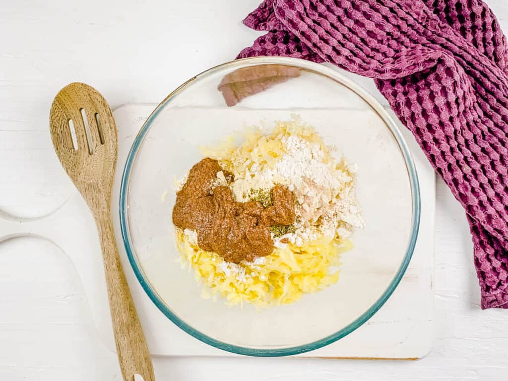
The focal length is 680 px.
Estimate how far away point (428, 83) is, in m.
0.624
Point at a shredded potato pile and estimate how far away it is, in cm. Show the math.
Pixel: (284, 259)
Edge pixels: (262, 308), (279, 122)
Span in pixels = sqrt((279 - 262)**2 + (308 - 122)**2) = 187 px
Actual span ~ 16.7 cm
Distance = focal length * actual span / span in pixels = 680 * 16.7 / 187 = 60.7 cm
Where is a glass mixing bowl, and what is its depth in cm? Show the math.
Pixel: (266, 107)
Edge pixels: (140, 132), (404, 270)
Span in pixels = sqrt((404 - 140)**2 + (270 - 132)**2) = 298 px
Actual span ~ 27.0 cm
Distance = focal length * actual span / span in pixels = 680 * 27.0 / 298 = 61.6 cm
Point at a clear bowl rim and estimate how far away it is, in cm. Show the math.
Pixel: (357, 320)
Edge pixels: (164, 314), (379, 103)
Span in pixels = sqrt((379 - 164)**2 + (314 - 103)**2) = 301 px
Actual span ~ 26.5 cm
Distance = focal length * actual span / span in pixels = 680 * 26.5 / 301 = 59.9 cm
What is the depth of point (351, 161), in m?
0.609
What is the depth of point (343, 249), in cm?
61.0
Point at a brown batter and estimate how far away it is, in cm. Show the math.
Pixel: (229, 215)
Edge pixels: (176, 195), (290, 223)
Span in pixels = sqrt((290 - 176)**2 + (223 - 195)**2) = 117 px
Actual span ~ 10.1 cm
Distance = focal length * actual span / span in pixels = 680 * 10.1 / 117 = 58.7 cm
